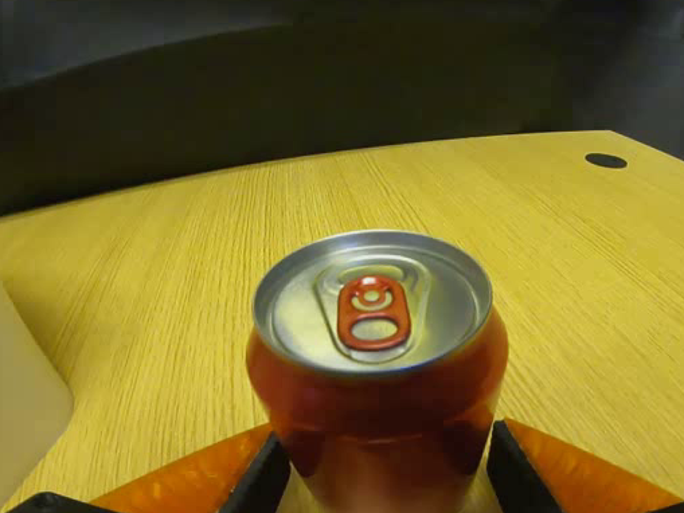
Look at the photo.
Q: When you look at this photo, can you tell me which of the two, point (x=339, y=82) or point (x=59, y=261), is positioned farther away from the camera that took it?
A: Point (x=339, y=82).
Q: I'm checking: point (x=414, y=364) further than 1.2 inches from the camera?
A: Yes.
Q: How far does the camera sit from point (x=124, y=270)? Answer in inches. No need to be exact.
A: 12 inches.
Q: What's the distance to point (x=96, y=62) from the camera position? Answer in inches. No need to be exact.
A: 13 inches.
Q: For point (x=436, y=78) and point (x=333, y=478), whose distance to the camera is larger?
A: Point (x=436, y=78).
